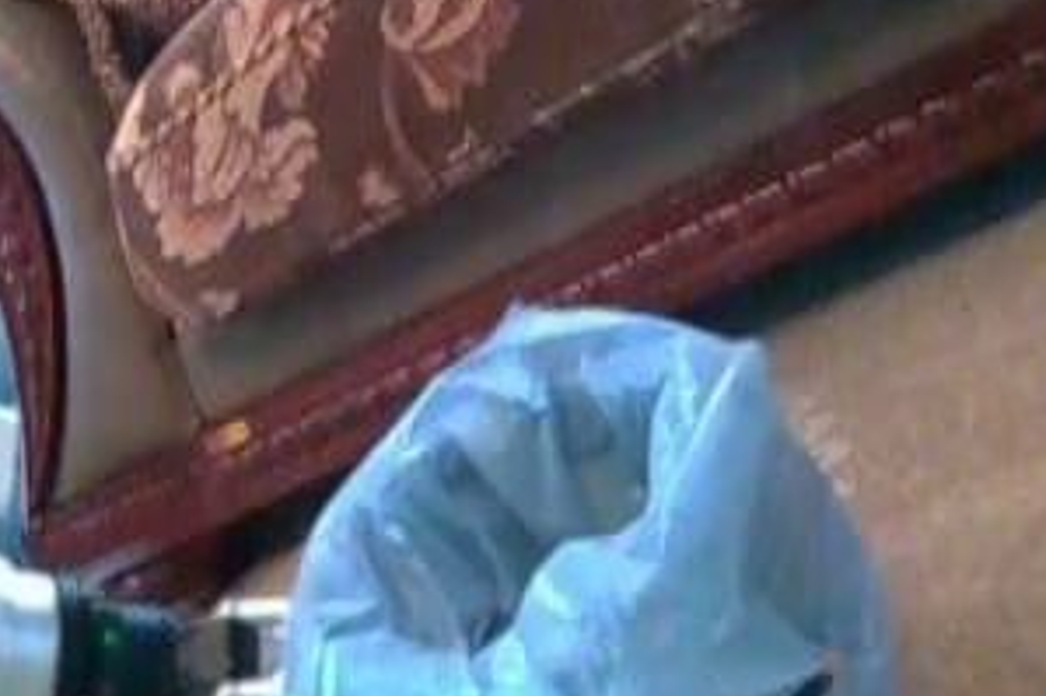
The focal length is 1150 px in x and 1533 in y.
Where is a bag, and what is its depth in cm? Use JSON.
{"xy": [585, 561], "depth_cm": 44.1}
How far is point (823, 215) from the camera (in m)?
1.04
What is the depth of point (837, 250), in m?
1.19
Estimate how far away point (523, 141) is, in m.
1.02
